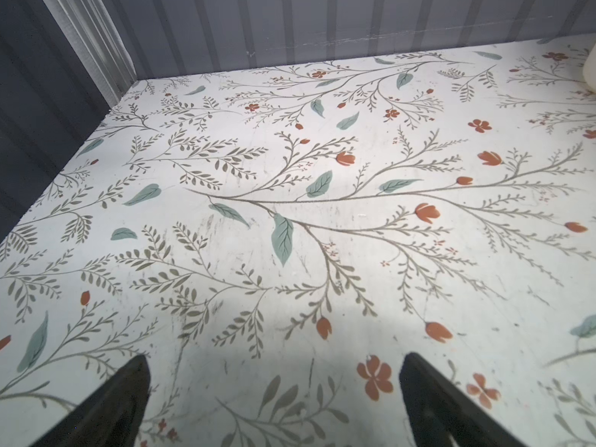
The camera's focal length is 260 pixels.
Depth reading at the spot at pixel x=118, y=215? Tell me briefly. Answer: 197mm, roughly.
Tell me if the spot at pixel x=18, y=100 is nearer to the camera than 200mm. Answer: no
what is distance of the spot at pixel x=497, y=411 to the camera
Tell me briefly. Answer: The depth is 118mm.
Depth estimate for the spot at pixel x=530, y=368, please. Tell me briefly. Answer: About 127mm.
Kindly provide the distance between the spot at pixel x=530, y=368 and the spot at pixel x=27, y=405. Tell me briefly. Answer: It's about 250mm.
